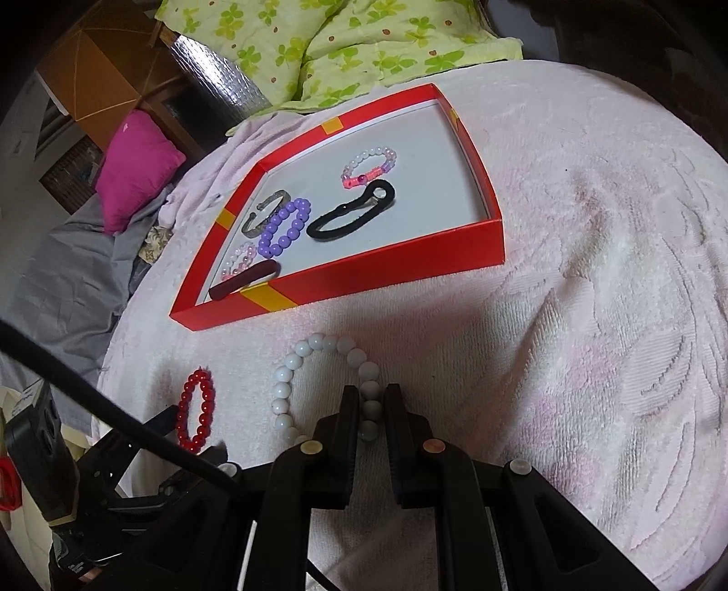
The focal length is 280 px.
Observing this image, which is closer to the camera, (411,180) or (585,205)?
(585,205)

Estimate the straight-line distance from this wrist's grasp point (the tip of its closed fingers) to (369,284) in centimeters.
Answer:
5.9

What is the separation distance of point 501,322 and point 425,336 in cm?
3.6

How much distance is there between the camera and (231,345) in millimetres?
193

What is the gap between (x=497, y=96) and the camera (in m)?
0.228

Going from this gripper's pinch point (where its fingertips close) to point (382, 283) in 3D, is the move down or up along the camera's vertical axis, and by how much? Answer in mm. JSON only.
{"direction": "up", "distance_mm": 56}

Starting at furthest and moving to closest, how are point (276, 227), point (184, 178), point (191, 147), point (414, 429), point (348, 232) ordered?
point (191, 147) → point (184, 178) → point (276, 227) → point (348, 232) → point (414, 429)

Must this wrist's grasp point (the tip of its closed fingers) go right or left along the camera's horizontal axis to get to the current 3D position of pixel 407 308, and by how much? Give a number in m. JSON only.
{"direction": "right", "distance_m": 0.018}

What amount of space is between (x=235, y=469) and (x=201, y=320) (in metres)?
0.179

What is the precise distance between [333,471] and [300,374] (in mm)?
84

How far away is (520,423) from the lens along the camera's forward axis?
3.54 inches

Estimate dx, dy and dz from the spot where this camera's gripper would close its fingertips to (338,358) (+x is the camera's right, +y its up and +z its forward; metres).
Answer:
(-0.017, 0.017, 0.014)

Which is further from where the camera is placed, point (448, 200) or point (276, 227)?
point (276, 227)

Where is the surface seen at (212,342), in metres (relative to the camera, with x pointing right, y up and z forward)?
(-0.132, -0.018, 0.209)

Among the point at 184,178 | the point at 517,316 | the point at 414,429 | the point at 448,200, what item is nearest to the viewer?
the point at 414,429

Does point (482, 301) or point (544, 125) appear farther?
point (544, 125)

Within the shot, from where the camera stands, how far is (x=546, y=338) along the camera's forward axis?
9.5 cm

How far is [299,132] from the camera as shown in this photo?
48.7 centimetres

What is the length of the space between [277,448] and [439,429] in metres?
0.087

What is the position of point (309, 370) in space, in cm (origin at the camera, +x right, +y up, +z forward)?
(-3.2, -2.7, 14.8)

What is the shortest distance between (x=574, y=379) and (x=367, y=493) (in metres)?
0.098

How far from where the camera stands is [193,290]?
0.777ft

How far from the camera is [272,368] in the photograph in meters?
0.161

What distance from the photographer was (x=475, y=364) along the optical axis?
0.362ft

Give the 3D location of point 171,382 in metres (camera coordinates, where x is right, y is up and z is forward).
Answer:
(-0.192, -0.060, 0.219)

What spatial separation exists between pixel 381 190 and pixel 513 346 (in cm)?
14.6

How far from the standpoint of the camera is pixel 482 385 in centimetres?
10.5
